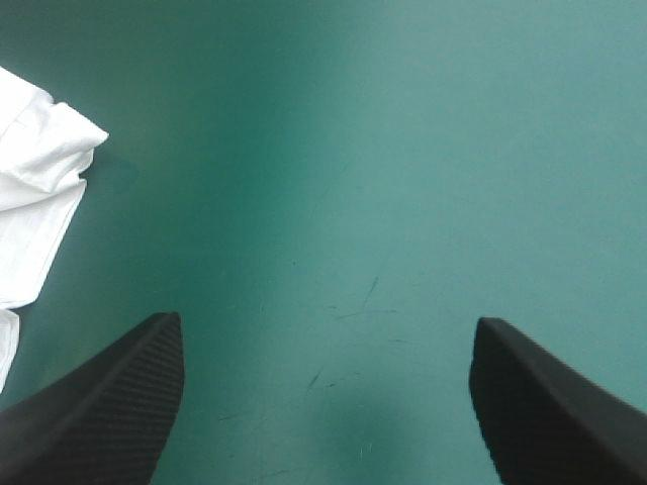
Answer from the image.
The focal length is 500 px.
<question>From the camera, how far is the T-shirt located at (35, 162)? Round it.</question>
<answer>The distance between the lens and the T-shirt located at (35, 162) is 16 in.</answer>
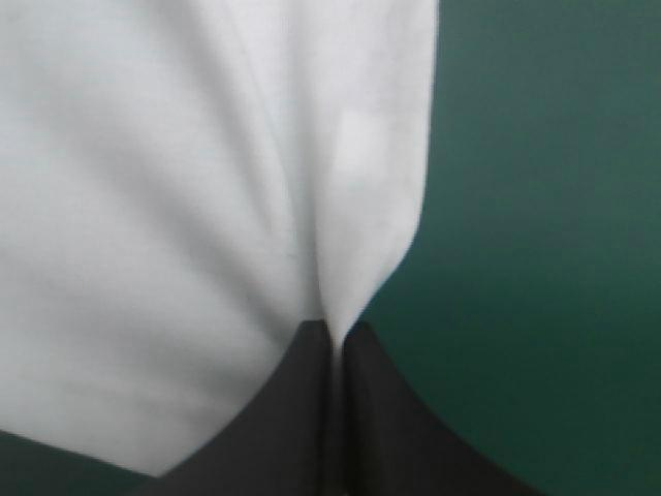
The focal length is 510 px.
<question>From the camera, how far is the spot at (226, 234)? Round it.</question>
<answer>The distance between the lens and the spot at (226, 234) is 7 in.</answer>
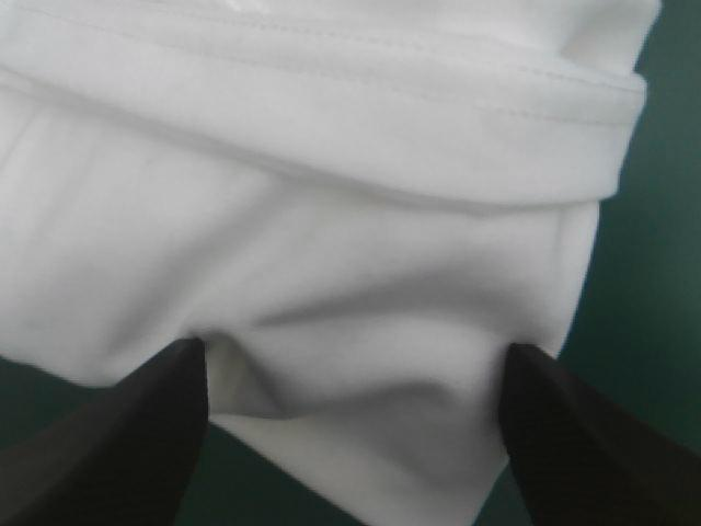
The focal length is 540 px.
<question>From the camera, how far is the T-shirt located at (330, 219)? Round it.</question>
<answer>The distance between the lens and the T-shirt located at (330, 219) is 5 in.</answer>
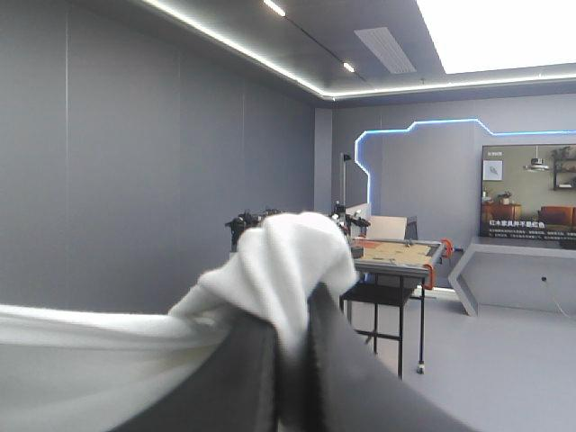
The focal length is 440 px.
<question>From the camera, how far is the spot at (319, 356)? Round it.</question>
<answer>The distance between the lens and the spot at (319, 356) is 3 in.</answer>
